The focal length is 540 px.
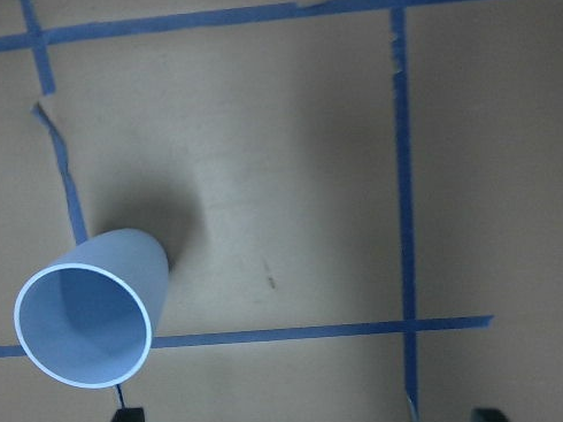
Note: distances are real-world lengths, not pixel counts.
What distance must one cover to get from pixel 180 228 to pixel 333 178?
118 millimetres

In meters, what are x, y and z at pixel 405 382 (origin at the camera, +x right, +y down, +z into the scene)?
(0.100, 0.139, 0.435)

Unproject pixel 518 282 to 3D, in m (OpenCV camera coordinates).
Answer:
(0.179, 0.054, 0.408)

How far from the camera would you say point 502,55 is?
0.36 m

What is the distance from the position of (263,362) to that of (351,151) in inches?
7.23

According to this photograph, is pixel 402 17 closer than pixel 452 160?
Yes

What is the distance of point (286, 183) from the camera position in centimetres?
38.7

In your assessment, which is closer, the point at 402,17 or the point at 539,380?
the point at 402,17

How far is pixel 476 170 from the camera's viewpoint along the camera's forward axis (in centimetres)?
38.2

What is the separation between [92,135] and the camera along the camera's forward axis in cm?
37.8

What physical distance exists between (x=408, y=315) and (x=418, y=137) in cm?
13.9

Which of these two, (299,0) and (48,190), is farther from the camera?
(48,190)

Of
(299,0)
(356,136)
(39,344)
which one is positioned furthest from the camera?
(356,136)

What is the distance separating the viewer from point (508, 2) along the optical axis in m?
0.35

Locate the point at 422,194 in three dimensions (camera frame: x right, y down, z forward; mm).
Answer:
(101, -11, 388)

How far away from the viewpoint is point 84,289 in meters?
0.38

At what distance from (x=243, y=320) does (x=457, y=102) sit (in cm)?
22.4

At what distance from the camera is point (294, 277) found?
0.41 m

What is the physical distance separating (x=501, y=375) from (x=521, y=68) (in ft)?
0.78

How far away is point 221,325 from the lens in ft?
1.39

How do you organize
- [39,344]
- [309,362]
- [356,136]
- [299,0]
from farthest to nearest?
[309,362]
[356,136]
[299,0]
[39,344]

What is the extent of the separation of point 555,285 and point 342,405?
0.626ft

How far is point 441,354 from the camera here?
428 mm
